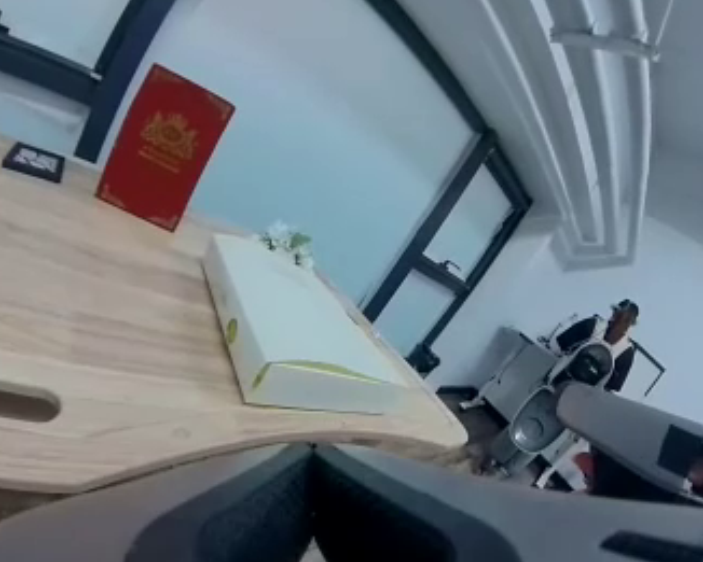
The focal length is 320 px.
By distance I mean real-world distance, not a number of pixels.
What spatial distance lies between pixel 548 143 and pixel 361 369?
1.986 m

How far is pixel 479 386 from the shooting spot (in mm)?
3102

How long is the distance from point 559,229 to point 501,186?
0.678 meters

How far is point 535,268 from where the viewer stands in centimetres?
251.6

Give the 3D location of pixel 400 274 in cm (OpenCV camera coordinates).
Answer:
(29.4, -4.0, 198.1)

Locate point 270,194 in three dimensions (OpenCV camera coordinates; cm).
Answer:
(-33.4, -36.5, 131.5)

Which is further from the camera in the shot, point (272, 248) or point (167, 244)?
point (272, 248)

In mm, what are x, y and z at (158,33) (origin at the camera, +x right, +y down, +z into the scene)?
(-591, -808, 789)

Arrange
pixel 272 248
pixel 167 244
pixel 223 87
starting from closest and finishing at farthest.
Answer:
pixel 167 244, pixel 272 248, pixel 223 87

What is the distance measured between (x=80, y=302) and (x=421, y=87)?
1647mm

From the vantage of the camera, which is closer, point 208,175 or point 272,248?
point 272,248

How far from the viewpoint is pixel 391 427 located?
44.4 cm

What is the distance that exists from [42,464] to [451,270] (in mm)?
2415

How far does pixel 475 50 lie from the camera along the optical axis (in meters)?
1.198

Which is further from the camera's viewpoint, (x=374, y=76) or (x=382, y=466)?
(x=374, y=76)

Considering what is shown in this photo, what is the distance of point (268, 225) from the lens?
4.529ft

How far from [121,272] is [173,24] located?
0.967 m

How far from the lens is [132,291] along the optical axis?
34.7 cm

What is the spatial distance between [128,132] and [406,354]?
8.172 feet

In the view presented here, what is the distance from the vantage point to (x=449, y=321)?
2.633m

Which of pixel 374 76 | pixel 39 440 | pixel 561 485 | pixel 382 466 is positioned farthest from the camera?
pixel 561 485

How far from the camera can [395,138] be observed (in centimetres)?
152.4

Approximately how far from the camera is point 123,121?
1.541 ft
